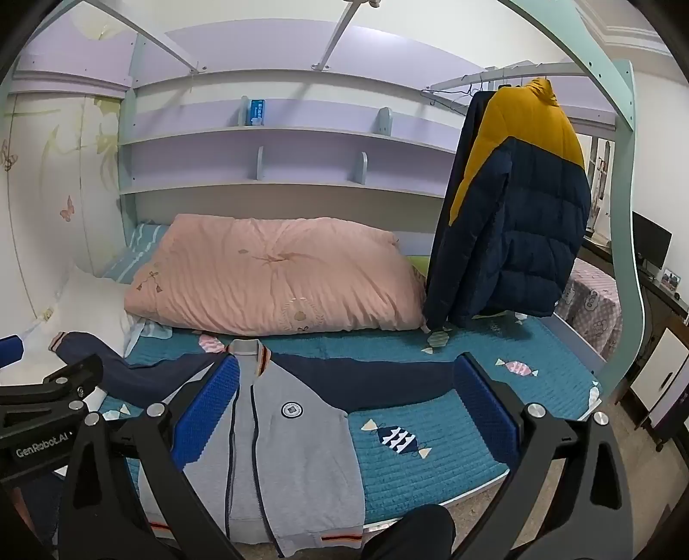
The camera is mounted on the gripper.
Distance of the spot at pixel (416,253) from the lens? Reply in plain English.
Answer: Depth: 1.444 m.
Distance of the spot at pixel (236,128) from the lens? Reply in plain English.
Answer: Depth: 0.867 m.
Distance of the spot at pixel (257,214) from the lens? Reply in plain English.
Answer: Depth: 1.164 m.
Distance of the spot at pixel (413,405) from the lens? Reply in plain English.
Answer: Depth: 0.595 m.
Distance of the spot at pixel (510,222) from the lens? Reply in plain English.
Answer: Depth: 0.592 m.
